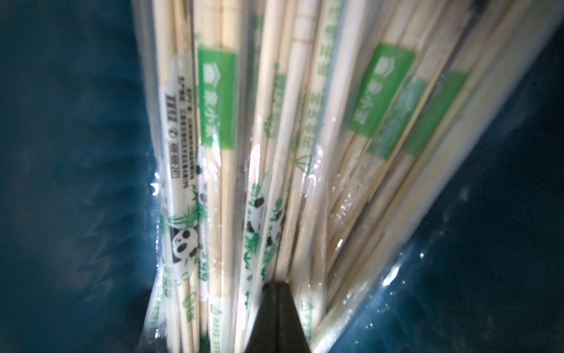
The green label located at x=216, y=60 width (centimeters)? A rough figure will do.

1 centimeter

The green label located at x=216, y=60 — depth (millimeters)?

56 millimeters

